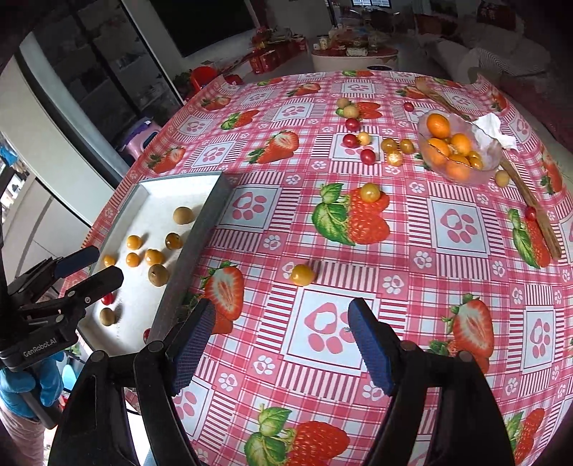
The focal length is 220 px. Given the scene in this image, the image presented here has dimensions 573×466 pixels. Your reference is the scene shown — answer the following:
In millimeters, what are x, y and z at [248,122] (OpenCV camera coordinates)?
(-67, -252, 402)

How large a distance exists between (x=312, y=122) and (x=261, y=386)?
1.272ft

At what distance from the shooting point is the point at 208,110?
495mm

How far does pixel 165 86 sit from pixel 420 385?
230.6 cm

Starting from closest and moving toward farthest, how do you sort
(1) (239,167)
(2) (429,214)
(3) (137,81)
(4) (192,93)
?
1. (2) (429,214)
2. (1) (239,167)
3. (3) (137,81)
4. (4) (192,93)

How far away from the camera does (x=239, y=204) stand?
27.8 cm

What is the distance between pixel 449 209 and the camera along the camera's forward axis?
19.3cm

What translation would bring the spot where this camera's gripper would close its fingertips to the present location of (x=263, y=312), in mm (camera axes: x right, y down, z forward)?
(-17, 27, 72)

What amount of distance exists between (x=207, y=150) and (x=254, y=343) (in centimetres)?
36.2

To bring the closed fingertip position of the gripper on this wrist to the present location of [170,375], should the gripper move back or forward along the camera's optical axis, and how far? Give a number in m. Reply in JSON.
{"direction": "back", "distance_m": 0.067}

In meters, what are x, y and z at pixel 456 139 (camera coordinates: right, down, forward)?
(0.236, -0.141, 0.200)

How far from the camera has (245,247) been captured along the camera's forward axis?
0.799 feet

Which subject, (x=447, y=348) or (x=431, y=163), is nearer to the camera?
(x=447, y=348)

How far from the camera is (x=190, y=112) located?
46.4cm

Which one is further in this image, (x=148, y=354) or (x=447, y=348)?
(x=447, y=348)

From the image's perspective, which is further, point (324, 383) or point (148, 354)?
point (324, 383)

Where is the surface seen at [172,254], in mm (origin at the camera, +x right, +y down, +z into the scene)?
(-142, 12, 266)

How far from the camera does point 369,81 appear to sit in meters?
0.389

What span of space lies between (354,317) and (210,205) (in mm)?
215

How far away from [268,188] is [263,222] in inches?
2.10

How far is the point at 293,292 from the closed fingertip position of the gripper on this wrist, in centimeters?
7.5

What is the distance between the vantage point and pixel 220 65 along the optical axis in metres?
1.895

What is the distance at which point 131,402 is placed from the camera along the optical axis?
172 mm

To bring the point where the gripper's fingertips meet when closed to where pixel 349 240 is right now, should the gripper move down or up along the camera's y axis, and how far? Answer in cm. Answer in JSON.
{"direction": "up", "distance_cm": 4.1}

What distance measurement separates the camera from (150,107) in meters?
1.390

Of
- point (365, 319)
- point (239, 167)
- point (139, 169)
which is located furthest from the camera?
point (139, 169)

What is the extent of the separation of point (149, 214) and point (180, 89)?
2072 millimetres
